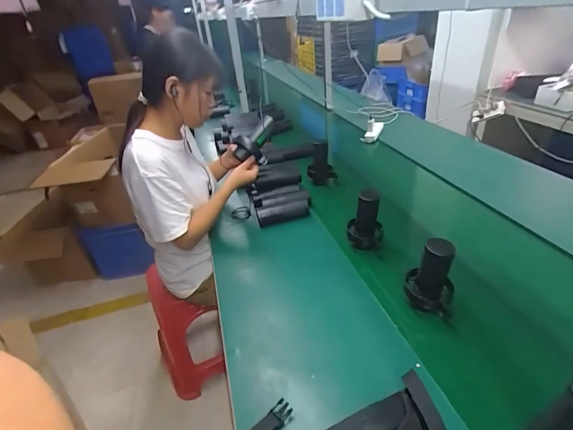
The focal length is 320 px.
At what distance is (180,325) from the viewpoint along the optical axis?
123.2cm

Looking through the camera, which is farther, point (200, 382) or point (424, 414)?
point (200, 382)

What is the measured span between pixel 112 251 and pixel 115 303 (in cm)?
29.7

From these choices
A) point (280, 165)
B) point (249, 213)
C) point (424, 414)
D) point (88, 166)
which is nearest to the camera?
point (424, 414)

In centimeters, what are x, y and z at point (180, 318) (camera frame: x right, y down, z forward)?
(-40.2, 39.3, 122.5)

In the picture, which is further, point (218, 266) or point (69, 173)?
point (69, 173)

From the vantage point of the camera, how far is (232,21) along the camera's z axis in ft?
6.56

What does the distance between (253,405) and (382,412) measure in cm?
22.0

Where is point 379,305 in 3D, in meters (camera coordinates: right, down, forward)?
(0.209, 0.204, 0.731)

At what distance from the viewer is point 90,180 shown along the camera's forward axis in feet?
5.57

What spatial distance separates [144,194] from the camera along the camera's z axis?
846 mm

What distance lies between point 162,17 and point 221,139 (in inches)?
44.47

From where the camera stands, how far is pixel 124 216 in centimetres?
179.3

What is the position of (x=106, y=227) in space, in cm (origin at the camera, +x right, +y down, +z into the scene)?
(-102.1, 7.2, 183.5)

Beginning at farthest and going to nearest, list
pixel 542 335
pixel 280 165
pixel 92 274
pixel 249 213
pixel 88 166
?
pixel 92 274 > pixel 88 166 > pixel 280 165 > pixel 249 213 > pixel 542 335

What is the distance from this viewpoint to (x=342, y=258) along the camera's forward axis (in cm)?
86.7

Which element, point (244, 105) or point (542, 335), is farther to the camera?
point (244, 105)

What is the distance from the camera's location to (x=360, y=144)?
5.330ft

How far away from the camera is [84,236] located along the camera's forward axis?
1.84 metres

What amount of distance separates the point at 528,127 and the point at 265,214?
5.654ft

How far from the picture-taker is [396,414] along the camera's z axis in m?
0.45

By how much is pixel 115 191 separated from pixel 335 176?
1207 mm

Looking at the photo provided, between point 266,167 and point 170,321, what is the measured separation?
0.69 m
